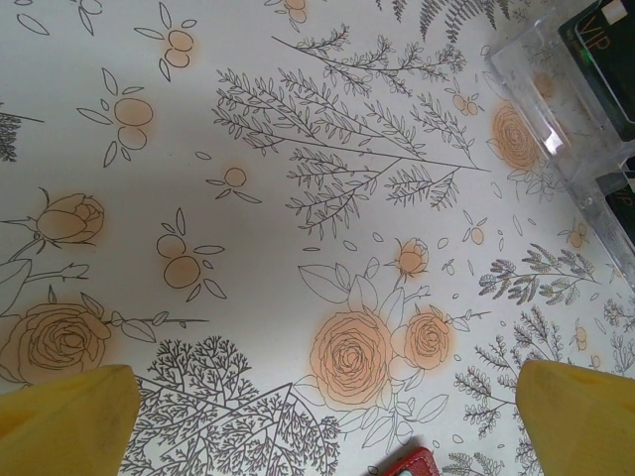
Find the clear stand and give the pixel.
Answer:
(556, 99)

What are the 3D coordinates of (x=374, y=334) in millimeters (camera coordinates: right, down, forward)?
(24, 42, 170)

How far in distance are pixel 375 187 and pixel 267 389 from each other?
0.330 ft

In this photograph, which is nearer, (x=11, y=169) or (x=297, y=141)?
(x=11, y=169)

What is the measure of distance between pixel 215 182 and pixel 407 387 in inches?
4.77

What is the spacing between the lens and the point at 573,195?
255 millimetres

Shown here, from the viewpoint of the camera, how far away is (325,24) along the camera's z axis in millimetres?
187

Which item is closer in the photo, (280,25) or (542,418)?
(542,418)

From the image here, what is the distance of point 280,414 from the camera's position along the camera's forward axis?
0.146 meters

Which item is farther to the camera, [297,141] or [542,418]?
[297,141]

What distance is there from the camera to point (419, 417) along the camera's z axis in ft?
0.568

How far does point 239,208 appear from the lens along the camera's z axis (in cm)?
15.2

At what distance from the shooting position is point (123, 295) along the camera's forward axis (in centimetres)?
13.0

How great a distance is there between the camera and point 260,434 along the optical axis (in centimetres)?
14.2

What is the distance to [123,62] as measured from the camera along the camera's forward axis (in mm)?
142

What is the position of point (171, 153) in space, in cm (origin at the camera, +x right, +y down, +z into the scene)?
(-5.6, -3.2, 14.4)

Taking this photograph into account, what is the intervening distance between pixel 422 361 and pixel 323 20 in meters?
0.170

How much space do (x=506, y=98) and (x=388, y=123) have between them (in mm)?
99
